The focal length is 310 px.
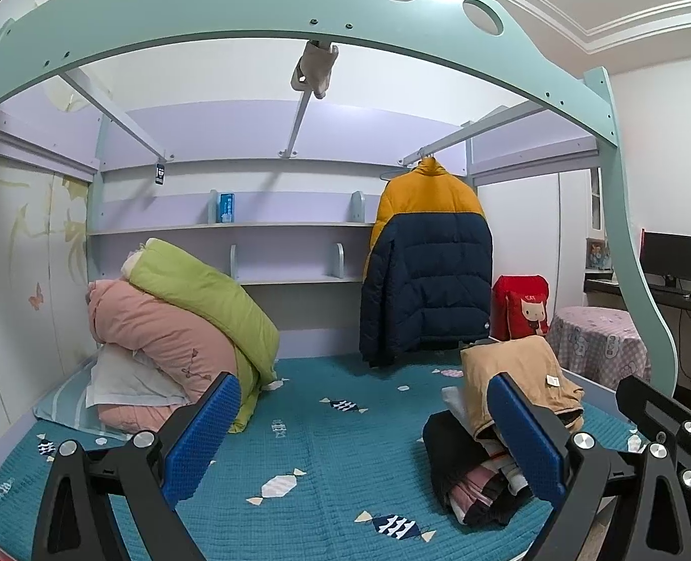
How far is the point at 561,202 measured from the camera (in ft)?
5.794

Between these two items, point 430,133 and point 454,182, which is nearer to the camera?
point 454,182

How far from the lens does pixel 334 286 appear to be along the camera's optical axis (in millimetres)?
1432

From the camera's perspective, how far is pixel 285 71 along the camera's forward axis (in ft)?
4.018

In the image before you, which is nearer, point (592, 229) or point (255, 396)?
point (255, 396)

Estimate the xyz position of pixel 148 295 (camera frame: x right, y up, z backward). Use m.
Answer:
(-0.579, -0.041, -0.775)

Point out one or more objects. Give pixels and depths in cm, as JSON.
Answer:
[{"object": "teal bed cover", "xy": [312, 466], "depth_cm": 67.7}, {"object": "mint bed frame arch", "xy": [312, 22], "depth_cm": 39.0}]

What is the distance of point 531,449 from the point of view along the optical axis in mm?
71

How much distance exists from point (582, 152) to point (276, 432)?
137.2 centimetres

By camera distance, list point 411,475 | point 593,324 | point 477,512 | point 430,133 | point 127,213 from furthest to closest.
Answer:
1. point 430,133
2. point 127,213
3. point 593,324
4. point 411,475
5. point 477,512

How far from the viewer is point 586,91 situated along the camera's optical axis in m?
0.570

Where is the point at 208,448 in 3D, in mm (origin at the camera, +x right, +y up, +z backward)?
(-48, -58, -88)

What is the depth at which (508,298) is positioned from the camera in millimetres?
1567

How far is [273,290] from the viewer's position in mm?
1361

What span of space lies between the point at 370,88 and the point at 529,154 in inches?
32.14

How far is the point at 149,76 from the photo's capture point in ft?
3.444

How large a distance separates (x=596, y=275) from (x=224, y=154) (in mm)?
2381

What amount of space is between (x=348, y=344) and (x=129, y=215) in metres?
1.218
